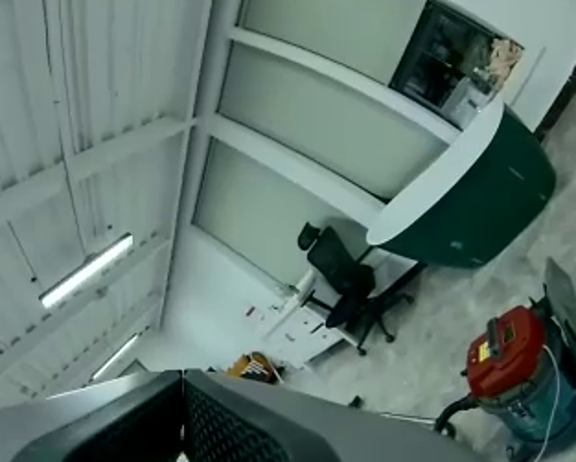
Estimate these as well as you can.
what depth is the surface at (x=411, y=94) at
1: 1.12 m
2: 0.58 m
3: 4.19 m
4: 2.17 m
4: 2.17 m
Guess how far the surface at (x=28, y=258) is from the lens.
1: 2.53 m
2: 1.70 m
2: 1.70 m
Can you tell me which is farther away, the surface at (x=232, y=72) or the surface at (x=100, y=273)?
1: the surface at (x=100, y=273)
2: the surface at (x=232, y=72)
1: the surface at (x=100, y=273)
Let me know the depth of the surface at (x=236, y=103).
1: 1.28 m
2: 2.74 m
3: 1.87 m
2: 2.74 m
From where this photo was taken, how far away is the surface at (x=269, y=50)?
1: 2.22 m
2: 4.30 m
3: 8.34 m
1: 2.22 m
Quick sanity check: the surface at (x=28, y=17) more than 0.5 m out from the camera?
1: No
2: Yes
2: Yes
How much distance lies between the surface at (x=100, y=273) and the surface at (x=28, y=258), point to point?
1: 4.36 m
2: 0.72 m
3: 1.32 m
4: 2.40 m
3: 1.32 m
